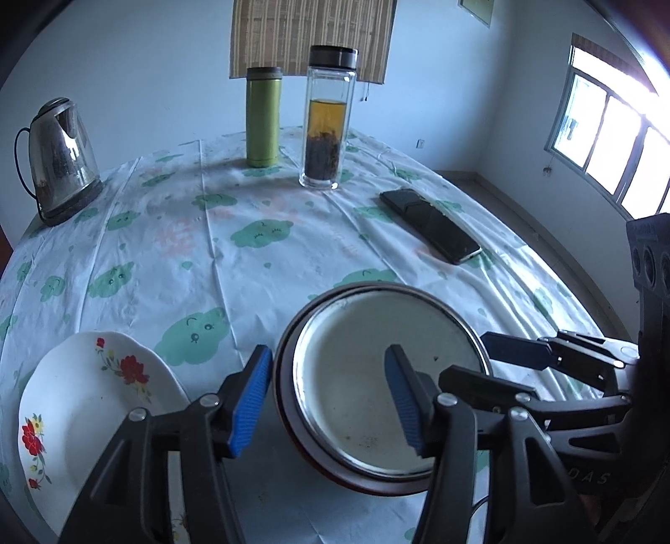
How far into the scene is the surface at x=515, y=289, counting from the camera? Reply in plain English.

The range from the camera to the surface at x=515, y=289 is 26.9 cm.

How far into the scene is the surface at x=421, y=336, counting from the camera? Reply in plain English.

The range from the camera to the surface at x=421, y=336 is 14.4 cm.

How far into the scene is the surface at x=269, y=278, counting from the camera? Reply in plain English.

The range from the camera to the surface at x=269, y=278 is 23.5 cm.

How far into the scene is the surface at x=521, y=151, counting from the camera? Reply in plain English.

The range from the camera to the surface at x=521, y=151 is 203.2 cm.

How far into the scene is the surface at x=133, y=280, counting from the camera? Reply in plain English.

The range from the camera to the surface at x=133, y=280 is 21.3 cm.

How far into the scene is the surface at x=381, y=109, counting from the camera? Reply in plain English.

The range from the camera to the surface at x=381, y=109 is 169.7 cm.

